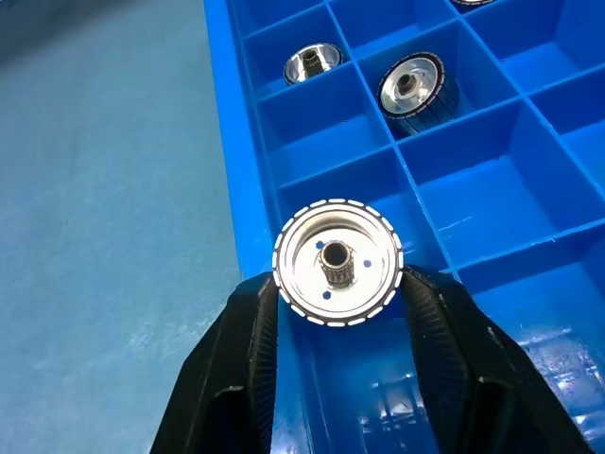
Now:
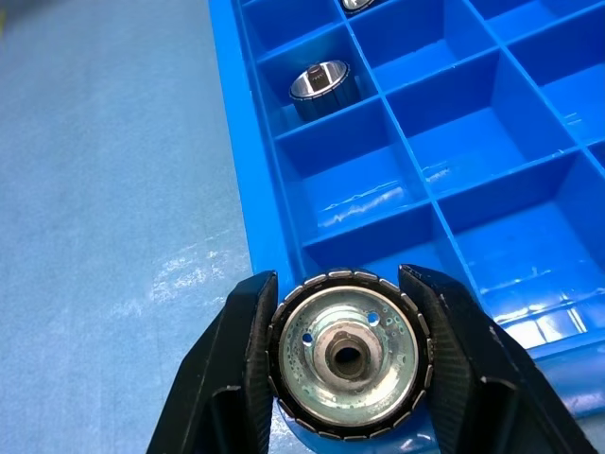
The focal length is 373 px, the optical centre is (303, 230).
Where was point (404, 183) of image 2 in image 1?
hidden
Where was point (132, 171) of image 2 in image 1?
[121, 278]
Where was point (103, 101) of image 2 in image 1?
[90, 179]
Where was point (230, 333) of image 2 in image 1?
on the gripper
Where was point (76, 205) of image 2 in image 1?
[54, 315]
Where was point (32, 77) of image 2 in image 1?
[13, 138]
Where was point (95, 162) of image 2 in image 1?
[79, 259]
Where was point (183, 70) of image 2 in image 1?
[182, 150]
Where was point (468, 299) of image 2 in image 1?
on the gripper
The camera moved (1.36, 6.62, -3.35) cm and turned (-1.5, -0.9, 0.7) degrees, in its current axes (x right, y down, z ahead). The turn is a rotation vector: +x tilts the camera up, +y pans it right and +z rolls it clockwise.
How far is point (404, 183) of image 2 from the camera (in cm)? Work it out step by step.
Same point in image 1: hidden, so can't triangulate
Estimated depth ≈ 18.3 cm
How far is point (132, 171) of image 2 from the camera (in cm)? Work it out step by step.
Same point in image 1: (121, 278)
Lens distortion: small
Corrected for the turn = (121, 278) rotated by (1.5, 0.9, -0.7) degrees = (129, 270)
Parallax in y = 270 - 171 = 99 px
Pixels from centre = 270 - 230 = 40 px
Depth = (focal length · move down - pixels from centre · move ahead) / parallax = (373 · 6.62 - 40 · (-3.35)) / 99 = (2469.26 - (-134)) / 99 = 2603.26 / 99 = 26.3 cm
